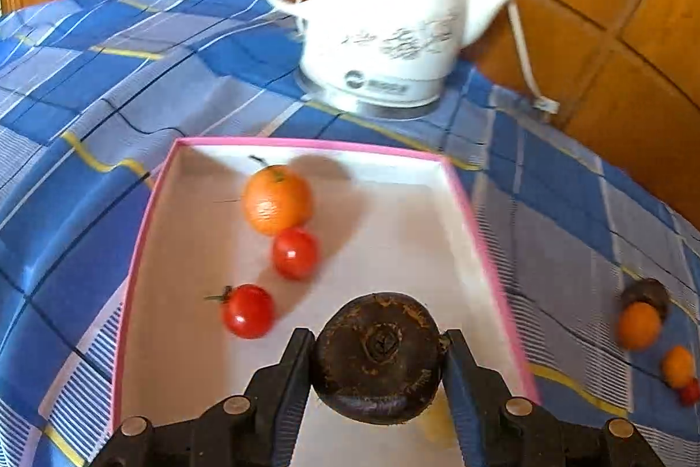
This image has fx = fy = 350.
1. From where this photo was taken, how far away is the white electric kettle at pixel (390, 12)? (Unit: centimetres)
23.6 centimetres from the camera.
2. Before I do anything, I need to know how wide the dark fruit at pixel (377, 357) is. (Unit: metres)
The dark fruit at pixel (377, 357): about 0.040 metres.
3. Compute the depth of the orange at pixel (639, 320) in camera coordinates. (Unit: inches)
8.4 inches, roughly.
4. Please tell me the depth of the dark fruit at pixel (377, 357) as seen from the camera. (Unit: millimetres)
Somewhere near 101 millimetres.
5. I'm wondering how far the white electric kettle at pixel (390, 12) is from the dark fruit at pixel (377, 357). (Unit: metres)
Somewhere around 0.255 metres.
